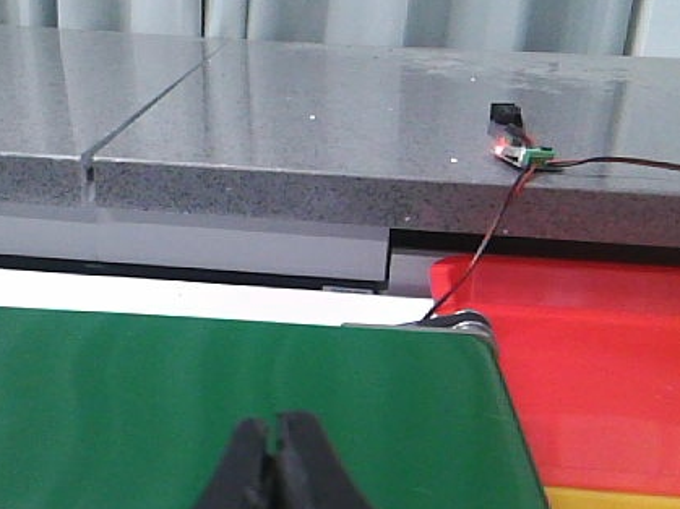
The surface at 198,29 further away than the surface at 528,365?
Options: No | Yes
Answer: Yes
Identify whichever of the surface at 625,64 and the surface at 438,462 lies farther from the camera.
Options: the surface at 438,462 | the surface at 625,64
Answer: the surface at 625,64
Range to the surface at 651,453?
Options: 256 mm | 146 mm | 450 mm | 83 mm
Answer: 450 mm
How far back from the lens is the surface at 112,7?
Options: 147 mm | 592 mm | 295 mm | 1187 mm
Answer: 1187 mm
